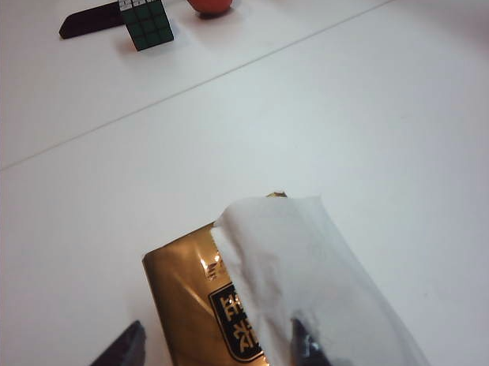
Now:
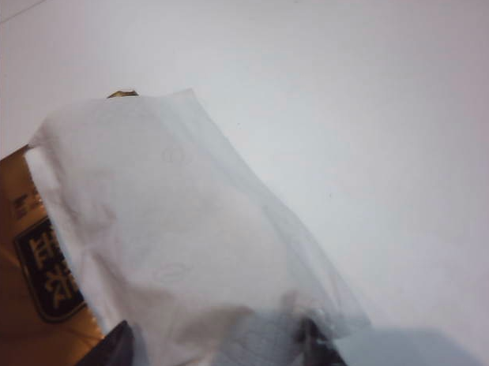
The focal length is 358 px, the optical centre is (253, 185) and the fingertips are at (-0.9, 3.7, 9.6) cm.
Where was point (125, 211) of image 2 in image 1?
[288, 289]
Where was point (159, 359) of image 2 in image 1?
out of view
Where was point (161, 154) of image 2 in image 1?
[307, 248]
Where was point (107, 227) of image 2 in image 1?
[276, 299]
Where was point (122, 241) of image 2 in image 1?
[286, 311]
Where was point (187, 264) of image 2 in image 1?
[333, 339]
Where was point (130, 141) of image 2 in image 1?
[287, 235]
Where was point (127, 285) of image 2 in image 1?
[291, 346]
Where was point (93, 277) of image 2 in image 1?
[266, 335]
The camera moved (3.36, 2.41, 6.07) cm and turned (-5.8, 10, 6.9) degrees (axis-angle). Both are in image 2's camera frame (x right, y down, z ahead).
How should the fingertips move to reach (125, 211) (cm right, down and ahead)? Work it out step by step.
In image 1: (288, 289)
Lens distortion: small
Without the rotation = (288, 289) rotated by (5.8, -10, -6.9) degrees = (235, 249)
Disparity in x = 235 - 125 = 110 px
Pixels from centre = 235 - 253 = -18 px
Depth = (focal length * move right - pixels from centre * move ahead) / disparity = (358 * 3.36 - (-18) * 6.07) / 110 = (1202.88 - (-109.26)) / 110 = 1312.14 / 110 = 11.9 cm
Right of the camera = (x - centre x) * depth / focal length = (125 - 253) * 11.9 / 358 = -4.3 cm
Down from the camera = (y - centre y) * depth / focal length = (211 - 185) * 11.9 / 358 = 0.9 cm
From the fingertips = (right, down, depth) - fingertips = (-4.3, 0.9, 11.9) - (-0.9, 3.7, 9.6) = (-3.4, -2.8, 2.3) cm
Between the fingers? no
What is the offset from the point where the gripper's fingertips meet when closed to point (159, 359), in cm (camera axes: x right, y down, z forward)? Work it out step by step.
In image 1: out of view, so can't triangulate
Depth by eye ~ 9.8 cm
Right of the camera = (x - centre x) * depth / focal length = (159 - 253) * 9.8 / 358 = -2.6 cm
Down from the camera = (y - centre y) * depth / focal length = (359 - 185) * 9.8 / 358 = 4.8 cm
From the fingertips = (right, down, depth) - fingertips = (-2.6, 4.8, 9.8) - (-0.9, 3.7, 9.6) = (-1.7, 1.1, 0.2) cm
Between the fingers? maybe
